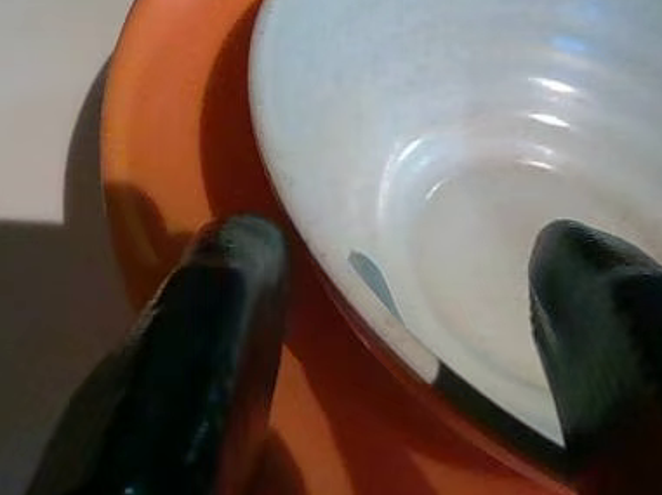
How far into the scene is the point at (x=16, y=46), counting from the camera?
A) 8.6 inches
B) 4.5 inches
A) 8.6 inches
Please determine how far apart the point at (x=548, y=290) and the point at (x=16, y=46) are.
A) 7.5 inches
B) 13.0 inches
A) 7.5 inches
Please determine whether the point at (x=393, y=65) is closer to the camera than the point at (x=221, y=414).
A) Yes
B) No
B) No
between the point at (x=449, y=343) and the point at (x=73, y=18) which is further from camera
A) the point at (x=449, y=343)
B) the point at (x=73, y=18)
B) the point at (x=73, y=18)
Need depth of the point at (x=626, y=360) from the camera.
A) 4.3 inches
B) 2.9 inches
B) 2.9 inches
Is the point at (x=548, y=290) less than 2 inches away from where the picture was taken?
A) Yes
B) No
B) No
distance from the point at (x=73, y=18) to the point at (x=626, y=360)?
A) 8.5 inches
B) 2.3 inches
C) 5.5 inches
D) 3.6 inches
A) 8.5 inches
